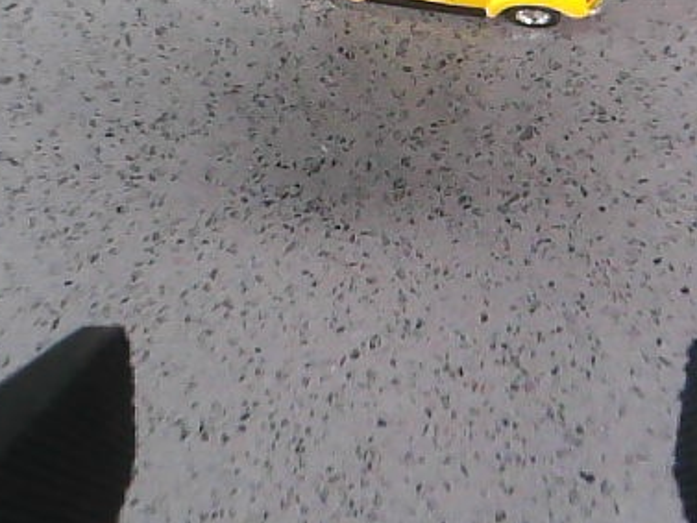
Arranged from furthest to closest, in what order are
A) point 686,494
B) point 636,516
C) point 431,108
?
1. point 431,108
2. point 636,516
3. point 686,494

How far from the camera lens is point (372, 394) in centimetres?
26.8

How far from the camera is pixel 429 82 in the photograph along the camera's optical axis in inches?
11.02

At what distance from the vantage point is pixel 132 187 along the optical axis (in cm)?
28.6

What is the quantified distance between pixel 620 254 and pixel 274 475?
0.389 ft

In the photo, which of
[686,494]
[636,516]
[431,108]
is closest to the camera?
[686,494]

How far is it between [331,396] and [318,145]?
0.249 feet

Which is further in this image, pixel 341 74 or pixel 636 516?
pixel 341 74

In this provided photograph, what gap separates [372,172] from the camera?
278 millimetres

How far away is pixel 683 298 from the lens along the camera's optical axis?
261 millimetres

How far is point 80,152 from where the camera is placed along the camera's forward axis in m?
0.29

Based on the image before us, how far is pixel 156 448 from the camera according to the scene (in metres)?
0.27

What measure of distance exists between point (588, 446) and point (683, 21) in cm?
13.2

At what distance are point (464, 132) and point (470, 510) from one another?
0.11m

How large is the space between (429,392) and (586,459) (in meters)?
0.05

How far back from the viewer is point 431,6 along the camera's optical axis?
0.913ft

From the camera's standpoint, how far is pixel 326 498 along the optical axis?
26.6cm

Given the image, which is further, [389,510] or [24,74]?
[24,74]

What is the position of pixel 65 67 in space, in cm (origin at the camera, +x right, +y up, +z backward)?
(-9.0, 6.2, -29.5)

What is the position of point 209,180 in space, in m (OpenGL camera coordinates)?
(-0.043, 0.025, -0.284)

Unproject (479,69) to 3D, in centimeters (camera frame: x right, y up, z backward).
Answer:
(4.1, 6.0, -27.8)

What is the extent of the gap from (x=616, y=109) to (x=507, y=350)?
0.08 metres

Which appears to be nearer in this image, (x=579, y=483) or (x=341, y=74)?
(x=579, y=483)
